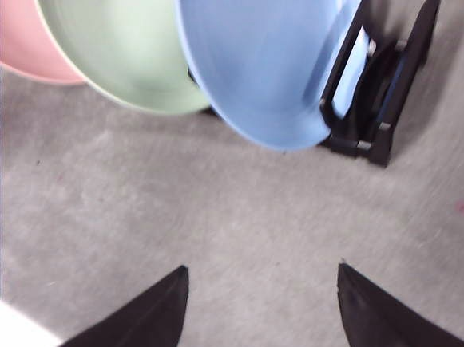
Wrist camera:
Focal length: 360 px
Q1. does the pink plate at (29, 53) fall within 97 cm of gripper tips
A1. Yes.

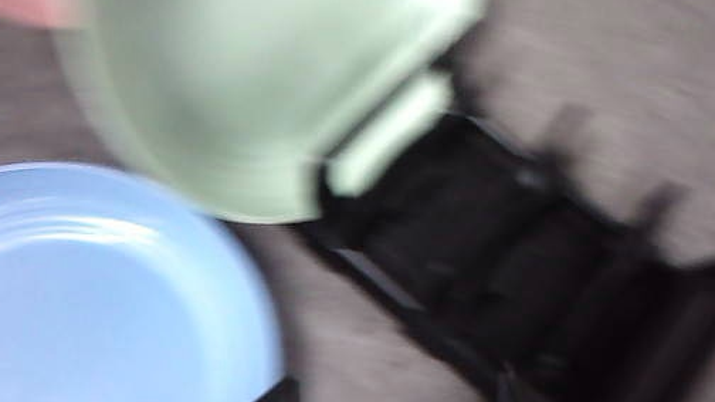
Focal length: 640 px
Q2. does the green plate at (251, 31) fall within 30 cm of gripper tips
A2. Yes.

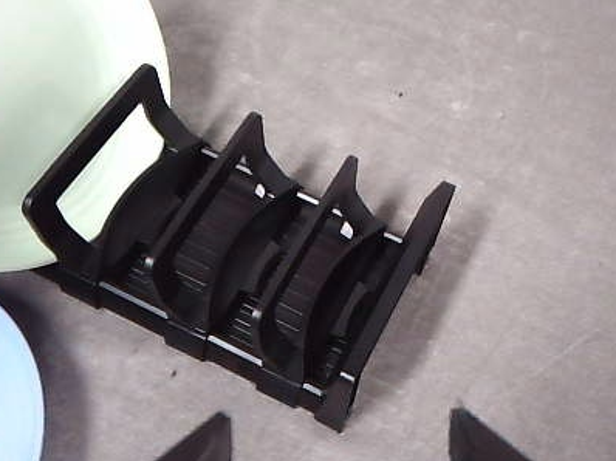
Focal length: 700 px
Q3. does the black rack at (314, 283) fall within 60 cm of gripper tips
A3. Yes.

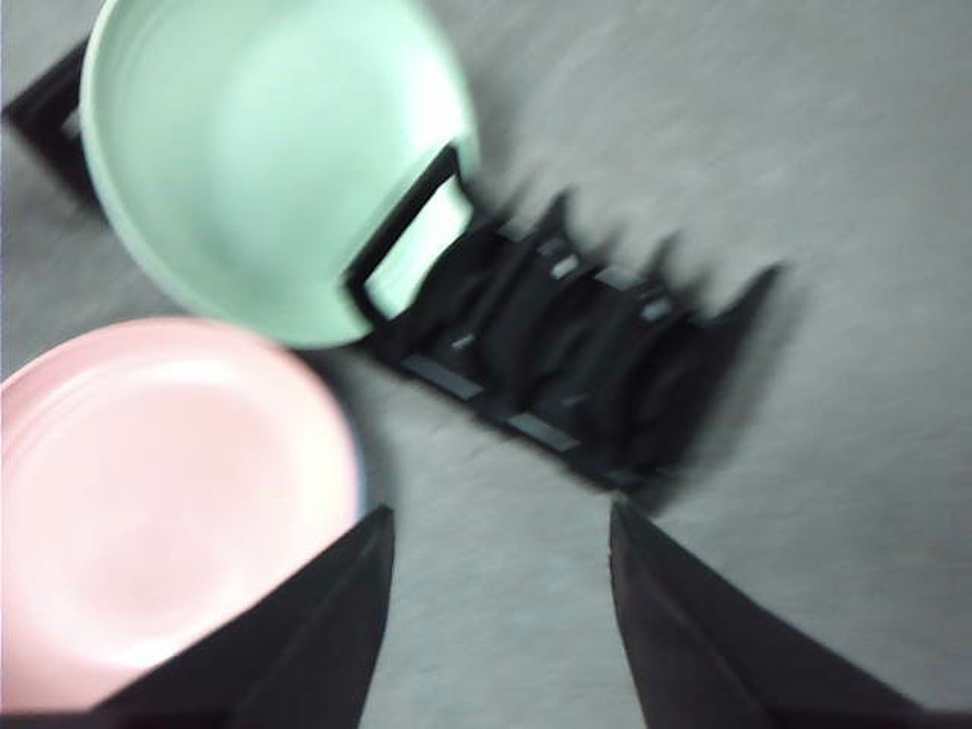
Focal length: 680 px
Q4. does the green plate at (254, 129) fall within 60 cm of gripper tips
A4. Yes.

